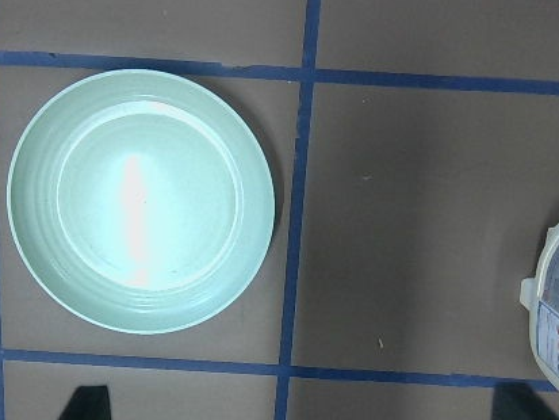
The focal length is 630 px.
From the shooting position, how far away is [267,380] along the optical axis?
0.51m

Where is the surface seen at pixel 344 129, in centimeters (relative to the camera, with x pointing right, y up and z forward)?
(4.9, 6.1, 48.3)

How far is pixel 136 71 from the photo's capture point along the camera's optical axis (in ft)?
1.52

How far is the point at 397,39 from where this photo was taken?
47.7 centimetres

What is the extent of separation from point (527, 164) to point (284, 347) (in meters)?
0.23

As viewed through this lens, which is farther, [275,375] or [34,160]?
[275,375]

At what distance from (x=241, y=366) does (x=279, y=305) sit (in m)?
0.06

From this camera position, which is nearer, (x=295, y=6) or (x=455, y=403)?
(x=295, y=6)

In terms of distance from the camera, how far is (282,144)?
1.583ft

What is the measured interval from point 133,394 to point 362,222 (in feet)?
0.77

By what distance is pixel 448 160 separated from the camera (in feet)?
1.60

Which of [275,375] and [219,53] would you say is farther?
[275,375]

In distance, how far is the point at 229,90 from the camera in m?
0.48

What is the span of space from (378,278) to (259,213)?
108mm

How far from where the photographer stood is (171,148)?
478mm

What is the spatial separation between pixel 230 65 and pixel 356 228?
0.515 feet

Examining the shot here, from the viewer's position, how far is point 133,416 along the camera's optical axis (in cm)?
50.6

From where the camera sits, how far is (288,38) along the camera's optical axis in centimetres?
47.4

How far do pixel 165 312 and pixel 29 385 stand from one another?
133 millimetres

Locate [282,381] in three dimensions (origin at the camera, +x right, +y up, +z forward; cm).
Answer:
(0.2, -14.0, 50.6)

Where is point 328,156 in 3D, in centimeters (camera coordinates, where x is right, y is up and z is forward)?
(3.7, 4.1, 48.5)
